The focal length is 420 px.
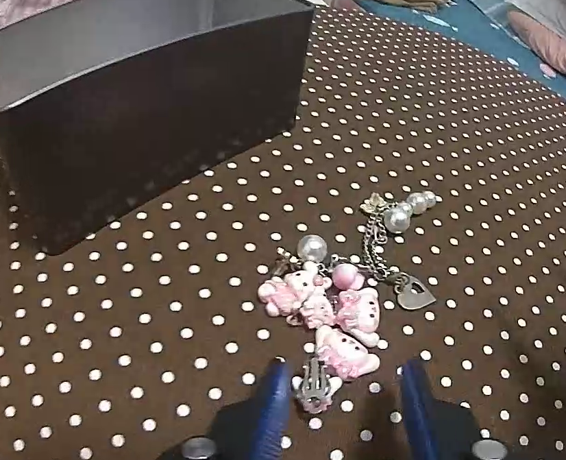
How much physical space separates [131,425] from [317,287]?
0.080 m

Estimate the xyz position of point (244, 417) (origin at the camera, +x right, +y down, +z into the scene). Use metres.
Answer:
(-0.010, 0.041, 0.087)

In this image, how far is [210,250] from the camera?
0.165m

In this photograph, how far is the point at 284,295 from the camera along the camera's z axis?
14.9cm

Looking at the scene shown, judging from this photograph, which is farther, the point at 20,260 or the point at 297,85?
the point at 297,85

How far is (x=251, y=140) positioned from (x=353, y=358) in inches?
4.69

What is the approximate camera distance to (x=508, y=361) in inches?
5.50

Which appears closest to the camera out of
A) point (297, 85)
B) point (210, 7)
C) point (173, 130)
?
point (173, 130)

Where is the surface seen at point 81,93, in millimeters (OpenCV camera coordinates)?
(-68, -46, 125)

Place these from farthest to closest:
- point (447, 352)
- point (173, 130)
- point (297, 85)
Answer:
point (297, 85) > point (173, 130) > point (447, 352)

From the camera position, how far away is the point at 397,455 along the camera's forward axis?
116mm

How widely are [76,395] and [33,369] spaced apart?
2.1 centimetres

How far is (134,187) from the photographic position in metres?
0.170

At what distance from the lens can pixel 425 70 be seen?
0.299m

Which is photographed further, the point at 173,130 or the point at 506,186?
the point at 506,186

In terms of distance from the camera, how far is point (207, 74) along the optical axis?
0.160 meters

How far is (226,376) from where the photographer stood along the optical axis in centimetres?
13.1

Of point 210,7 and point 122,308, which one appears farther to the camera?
point 210,7

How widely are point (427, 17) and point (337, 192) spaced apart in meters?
1.342

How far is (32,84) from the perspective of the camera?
187mm

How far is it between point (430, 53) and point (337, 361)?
0.969ft

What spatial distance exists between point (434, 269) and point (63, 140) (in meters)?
0.152

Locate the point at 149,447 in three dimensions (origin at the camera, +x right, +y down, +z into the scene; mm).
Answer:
(-43, 64, 113)
